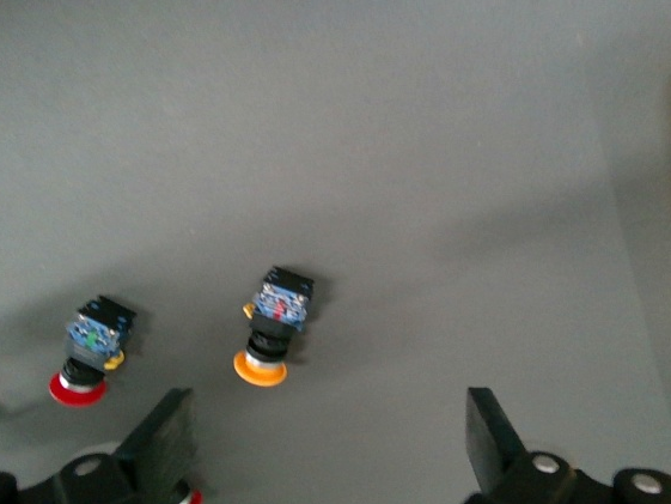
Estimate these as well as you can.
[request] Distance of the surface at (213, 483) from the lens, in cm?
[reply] Approximately 42.0 centimetres.
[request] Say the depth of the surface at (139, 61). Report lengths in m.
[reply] Approximately 0.297 metres.
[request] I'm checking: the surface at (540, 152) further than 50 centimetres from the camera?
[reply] Nope.
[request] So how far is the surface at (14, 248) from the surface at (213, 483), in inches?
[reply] Approximately 10.1 inches.
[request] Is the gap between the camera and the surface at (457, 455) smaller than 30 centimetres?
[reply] Nope.
